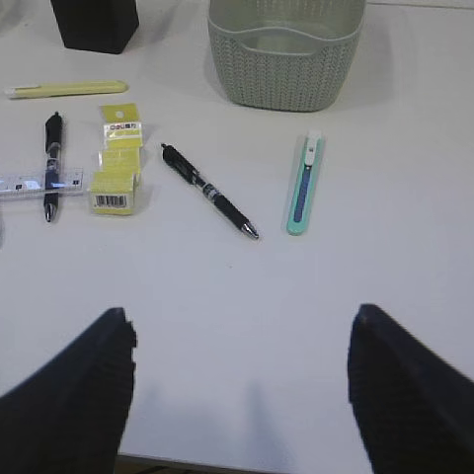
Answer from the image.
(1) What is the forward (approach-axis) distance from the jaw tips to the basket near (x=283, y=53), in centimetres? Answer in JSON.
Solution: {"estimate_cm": 37.1}
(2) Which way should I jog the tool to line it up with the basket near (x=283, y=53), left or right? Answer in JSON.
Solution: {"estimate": "right"}
